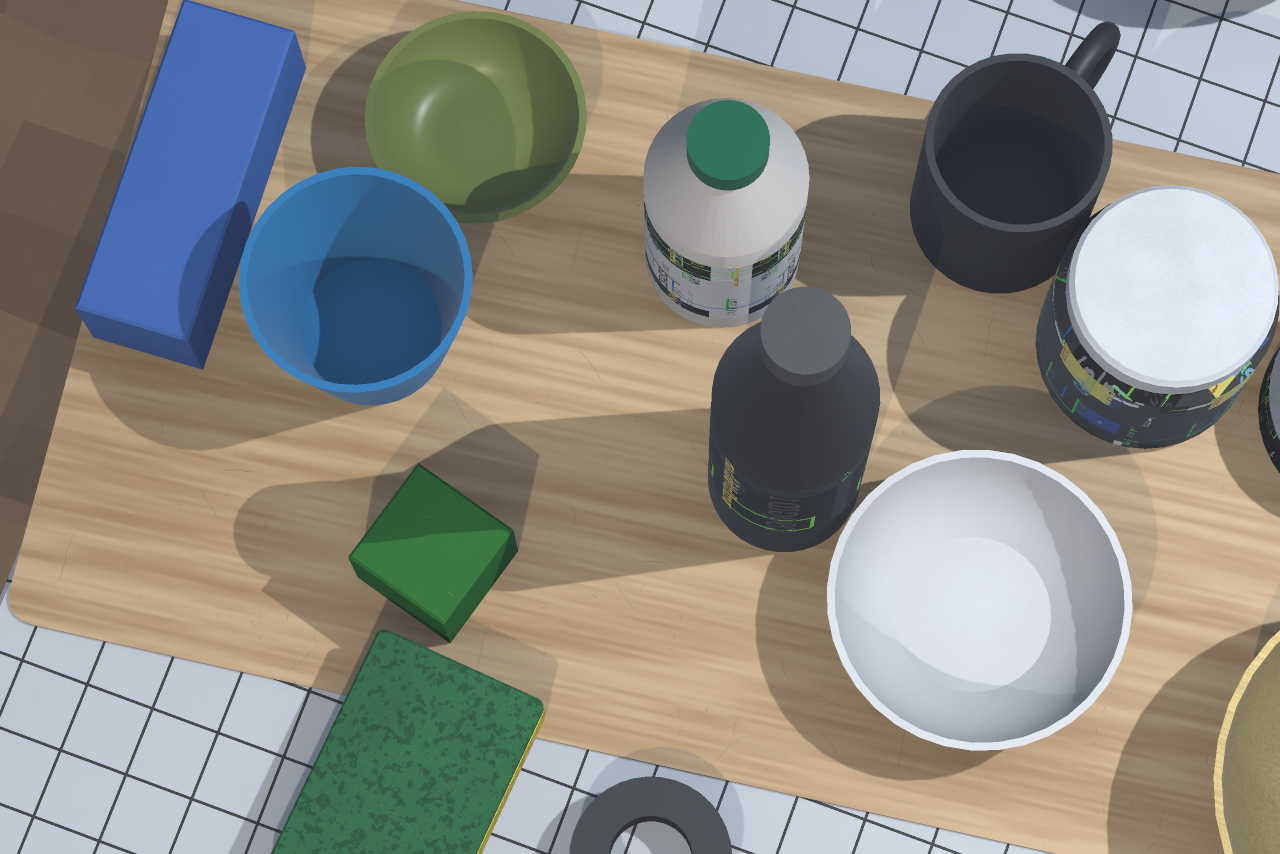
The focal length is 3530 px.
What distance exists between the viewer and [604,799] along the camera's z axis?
1.343 meters

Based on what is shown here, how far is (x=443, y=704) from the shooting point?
1.343m

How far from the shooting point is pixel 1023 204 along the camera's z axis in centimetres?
140.8

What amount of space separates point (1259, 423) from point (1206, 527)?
4.6cm

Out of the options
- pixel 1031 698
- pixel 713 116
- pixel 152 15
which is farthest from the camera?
pixel 152 15

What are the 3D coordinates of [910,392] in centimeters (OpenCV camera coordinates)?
(10.7, -1.4, 139.5)

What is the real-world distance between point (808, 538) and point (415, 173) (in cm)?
21.6

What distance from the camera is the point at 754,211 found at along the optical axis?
4.223ft

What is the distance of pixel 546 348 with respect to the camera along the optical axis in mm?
1401

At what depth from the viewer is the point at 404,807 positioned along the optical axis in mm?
1334

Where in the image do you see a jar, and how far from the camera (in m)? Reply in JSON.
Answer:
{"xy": [1157, 316], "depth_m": 1.302}

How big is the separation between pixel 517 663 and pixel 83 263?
788 mm

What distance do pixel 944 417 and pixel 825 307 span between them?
0.783ft

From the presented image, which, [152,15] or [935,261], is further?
[152,15]

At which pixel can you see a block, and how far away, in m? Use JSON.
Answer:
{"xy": [192, 184], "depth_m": 1.367}

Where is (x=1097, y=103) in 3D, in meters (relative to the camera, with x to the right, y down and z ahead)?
(0.172, -0.122, 1.329)

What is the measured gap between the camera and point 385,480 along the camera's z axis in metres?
1.389

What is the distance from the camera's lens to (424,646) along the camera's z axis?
1374 millimetres

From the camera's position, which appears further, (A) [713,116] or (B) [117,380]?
(B) [117,380]
